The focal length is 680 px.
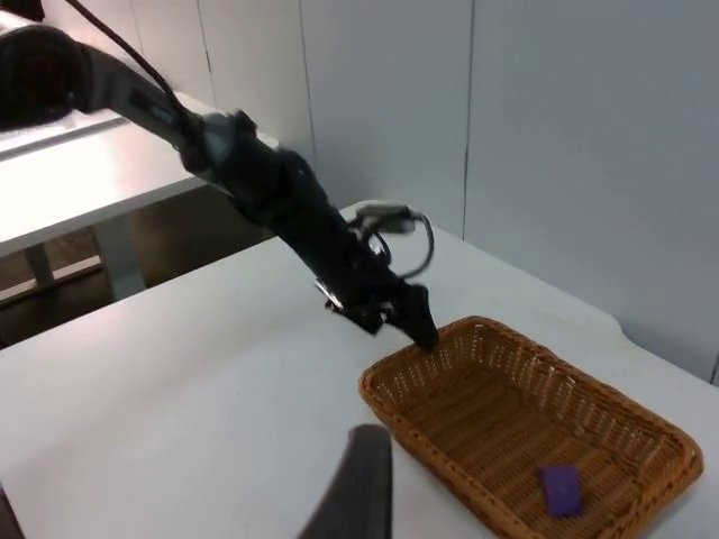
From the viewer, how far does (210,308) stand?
947mm

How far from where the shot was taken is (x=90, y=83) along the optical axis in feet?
1.446

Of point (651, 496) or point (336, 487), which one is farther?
point (651, 496)

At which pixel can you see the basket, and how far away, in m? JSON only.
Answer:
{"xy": [629, 449], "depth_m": 0.672}

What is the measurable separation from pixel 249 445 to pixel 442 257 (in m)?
0.444

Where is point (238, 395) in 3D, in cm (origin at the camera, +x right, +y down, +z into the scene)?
(-13.9, 12.5, 79.9)

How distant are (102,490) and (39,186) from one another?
0.774 meters

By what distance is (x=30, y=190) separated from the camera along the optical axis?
49.61 inches

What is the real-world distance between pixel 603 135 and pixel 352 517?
0.803 m

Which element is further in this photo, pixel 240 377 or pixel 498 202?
pixel 498 202

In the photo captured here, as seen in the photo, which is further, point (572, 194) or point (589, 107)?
point (572, 194)

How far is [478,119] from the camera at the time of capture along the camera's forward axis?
3.138ft

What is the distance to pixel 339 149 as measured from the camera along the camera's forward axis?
4.137 feet

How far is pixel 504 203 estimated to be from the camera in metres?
0.979

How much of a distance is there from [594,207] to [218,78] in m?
0.978

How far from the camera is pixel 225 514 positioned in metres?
0.660

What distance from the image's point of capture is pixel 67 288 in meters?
2.219

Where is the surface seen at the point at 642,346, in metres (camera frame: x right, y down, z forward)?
(0.363, 0.074, 0.883)
